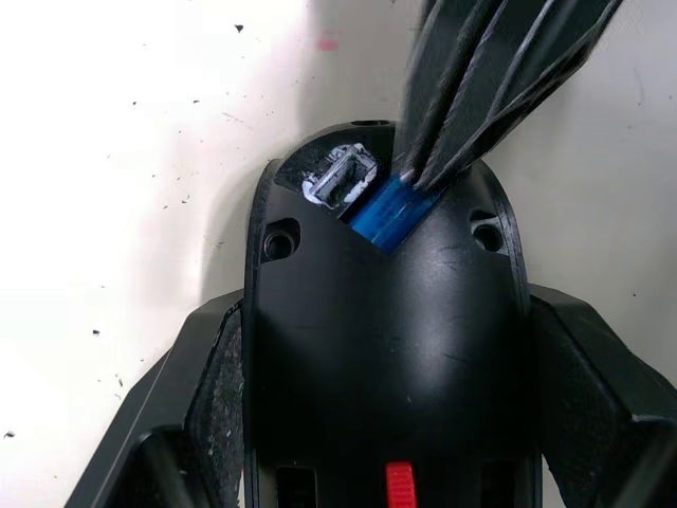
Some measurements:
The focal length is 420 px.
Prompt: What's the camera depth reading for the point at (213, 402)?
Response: 6.4 cm

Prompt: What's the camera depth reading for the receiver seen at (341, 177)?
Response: 8.6 cm

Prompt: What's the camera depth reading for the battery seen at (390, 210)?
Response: 8.2 cm

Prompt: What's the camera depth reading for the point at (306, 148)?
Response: 8.9 cm

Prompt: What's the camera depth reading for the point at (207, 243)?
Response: 10.9 cm

